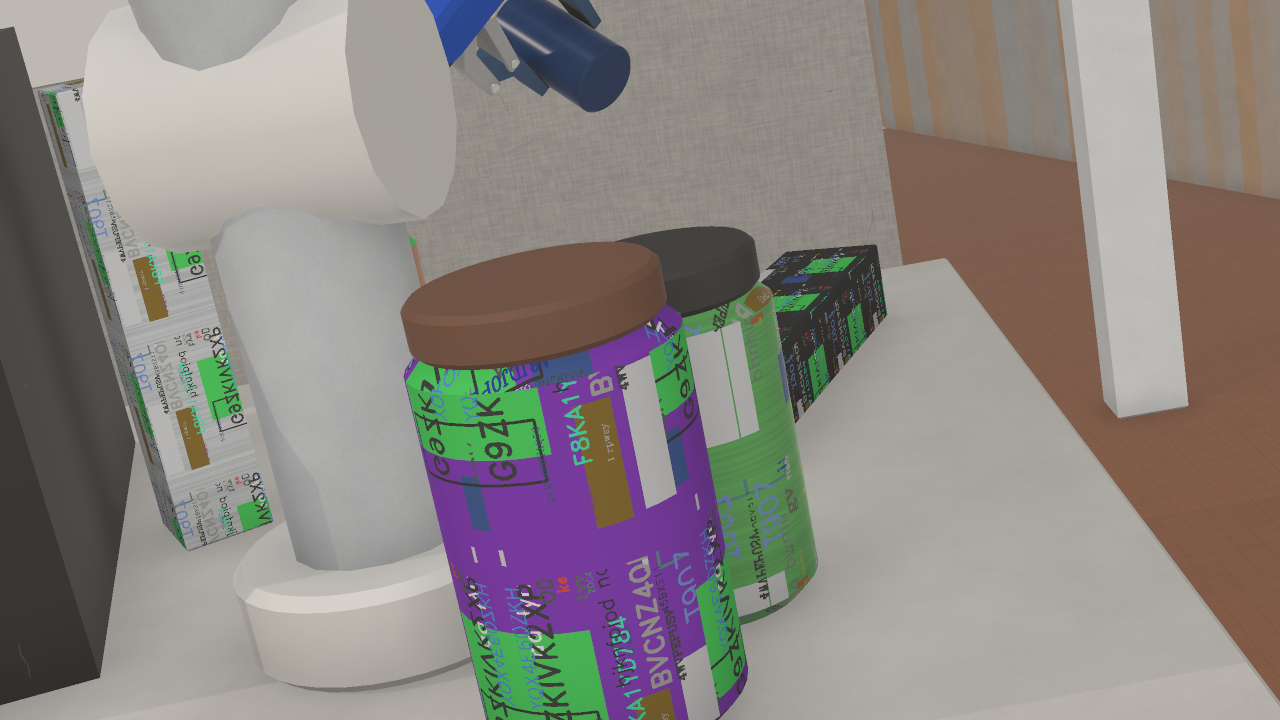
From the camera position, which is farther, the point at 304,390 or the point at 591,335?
the point at 304,390

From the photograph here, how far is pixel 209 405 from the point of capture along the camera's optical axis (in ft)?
2.275

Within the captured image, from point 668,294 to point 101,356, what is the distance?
0.426 metres

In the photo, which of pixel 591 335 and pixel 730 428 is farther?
pixel 730 428

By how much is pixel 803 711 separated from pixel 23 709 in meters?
0.283

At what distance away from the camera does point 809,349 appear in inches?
28.71

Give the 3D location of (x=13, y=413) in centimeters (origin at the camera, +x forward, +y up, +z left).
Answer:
(56.4, -1.8, 21.3)

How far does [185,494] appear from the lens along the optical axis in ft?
2.280

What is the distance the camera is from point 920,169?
4.526m

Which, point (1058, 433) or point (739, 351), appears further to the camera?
point (1058, 433)

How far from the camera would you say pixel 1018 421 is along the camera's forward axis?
66.4 cm

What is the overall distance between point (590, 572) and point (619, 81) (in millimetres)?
426

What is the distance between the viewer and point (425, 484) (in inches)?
21.74

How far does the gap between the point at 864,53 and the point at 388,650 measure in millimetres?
781

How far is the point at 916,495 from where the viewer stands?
612 mm

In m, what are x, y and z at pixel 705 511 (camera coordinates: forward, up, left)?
(0.465, -0.042, -0.018)

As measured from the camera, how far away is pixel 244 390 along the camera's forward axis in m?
0.935
